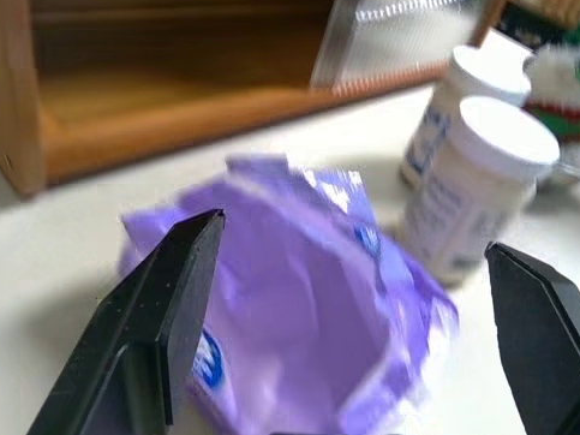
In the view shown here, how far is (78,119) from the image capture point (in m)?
0.306

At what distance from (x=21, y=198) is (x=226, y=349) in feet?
0.550

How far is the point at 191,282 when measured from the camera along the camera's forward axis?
0.090 meters

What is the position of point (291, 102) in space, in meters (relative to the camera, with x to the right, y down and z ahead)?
(0.001, -0.090, 0.371)

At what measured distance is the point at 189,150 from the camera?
332mm

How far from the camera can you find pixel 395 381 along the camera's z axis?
159 millimetres

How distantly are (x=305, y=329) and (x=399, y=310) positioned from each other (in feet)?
0.117

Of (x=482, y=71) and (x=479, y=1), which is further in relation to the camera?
(x=479, y=1)

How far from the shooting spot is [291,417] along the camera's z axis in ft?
0.526

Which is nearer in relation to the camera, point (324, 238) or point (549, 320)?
point (549, 320)

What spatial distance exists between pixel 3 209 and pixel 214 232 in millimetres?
205

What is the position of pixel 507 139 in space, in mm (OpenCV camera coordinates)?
(111, -40, 232)

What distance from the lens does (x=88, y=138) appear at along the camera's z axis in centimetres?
27.7

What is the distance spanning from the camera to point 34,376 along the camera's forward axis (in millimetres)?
199

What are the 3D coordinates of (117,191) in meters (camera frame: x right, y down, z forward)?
(-0.102, -0.016, 0.288)

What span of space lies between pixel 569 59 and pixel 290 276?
12.09 inches

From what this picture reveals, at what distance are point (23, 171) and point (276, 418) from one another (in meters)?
0.188

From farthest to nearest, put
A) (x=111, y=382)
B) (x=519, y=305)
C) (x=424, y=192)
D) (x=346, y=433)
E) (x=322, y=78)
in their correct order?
(x=322, y=78)
(x=424, y=192)
(x=346, y=433)
(x=519, y=305)
(x=111, y=382)

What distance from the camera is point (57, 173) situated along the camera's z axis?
0.268 m

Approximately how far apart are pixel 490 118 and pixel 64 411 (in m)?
0.242

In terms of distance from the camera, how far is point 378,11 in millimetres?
378

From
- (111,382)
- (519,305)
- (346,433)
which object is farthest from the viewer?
(346,433)
